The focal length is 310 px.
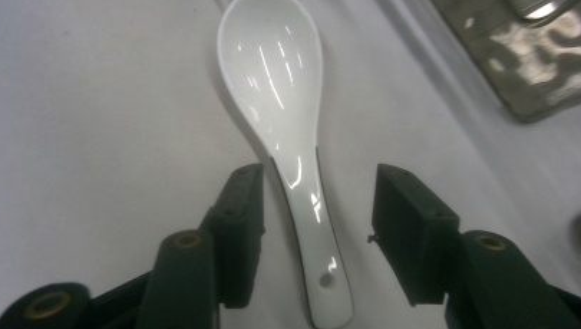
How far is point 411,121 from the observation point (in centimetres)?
14.2

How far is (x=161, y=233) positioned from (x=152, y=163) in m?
0.029

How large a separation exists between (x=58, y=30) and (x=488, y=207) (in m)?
0.205

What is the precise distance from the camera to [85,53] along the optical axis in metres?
0.136

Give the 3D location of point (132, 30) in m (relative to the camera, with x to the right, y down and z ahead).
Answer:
(-0.071, -0.060, 0.140)

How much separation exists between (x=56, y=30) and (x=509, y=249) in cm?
18.2

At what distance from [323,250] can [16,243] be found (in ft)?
0.384

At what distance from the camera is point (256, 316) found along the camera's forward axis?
0.118 m

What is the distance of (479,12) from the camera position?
135 mm

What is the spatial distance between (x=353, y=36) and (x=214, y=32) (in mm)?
66

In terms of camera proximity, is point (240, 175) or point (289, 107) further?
point (289, 107)

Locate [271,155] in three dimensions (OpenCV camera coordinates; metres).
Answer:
(-0.008, -0.004, 0.131)

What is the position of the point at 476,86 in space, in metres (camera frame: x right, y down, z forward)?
(0.090, -0.037, 0.149)

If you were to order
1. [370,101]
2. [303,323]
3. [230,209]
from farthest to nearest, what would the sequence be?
1. [370,101]
2. [303,323]
3. [230,209]

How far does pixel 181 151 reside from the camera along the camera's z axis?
13.0 cm

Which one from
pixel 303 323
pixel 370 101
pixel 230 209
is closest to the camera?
pixel 230 209

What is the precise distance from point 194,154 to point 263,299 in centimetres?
6.4

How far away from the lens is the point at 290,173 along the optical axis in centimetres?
13.0

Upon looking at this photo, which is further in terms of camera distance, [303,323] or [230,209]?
[303,323]

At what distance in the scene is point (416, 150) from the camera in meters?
0.140

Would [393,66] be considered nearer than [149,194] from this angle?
No

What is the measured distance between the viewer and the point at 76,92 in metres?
0.132

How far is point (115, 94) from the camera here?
0.133m
